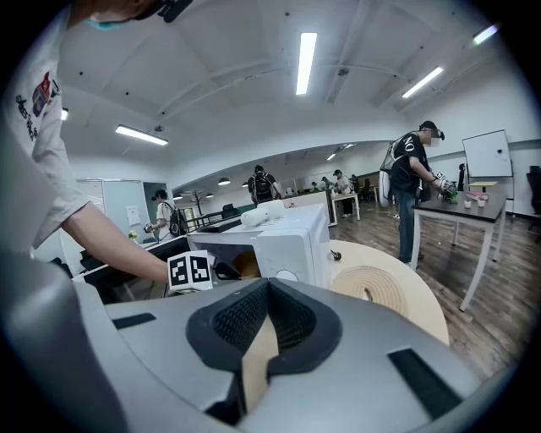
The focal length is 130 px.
**If you stretched a string from the point at [207, 139] straight to the point at [164, 120], how long would it be, in meters?**
1.31 meters

**Depth estimate for the point at [189, 161], please. Give it in meters.**
3.37 meters

**Give me the direct distance from the point at [233, 103] to the point at [256, 96]. Give it in meters.**
0.61 meters

**In this picture, how far from the camera is the point at [256, 96], in meters?**
2.53 meters

**How much is the distance from the point at [301, 155] to the point at [189, 161], in meters?**
3.89 meters

**For this image, determine the depth of the point at [348, 190]. Give it in meters.**
3.51 meters

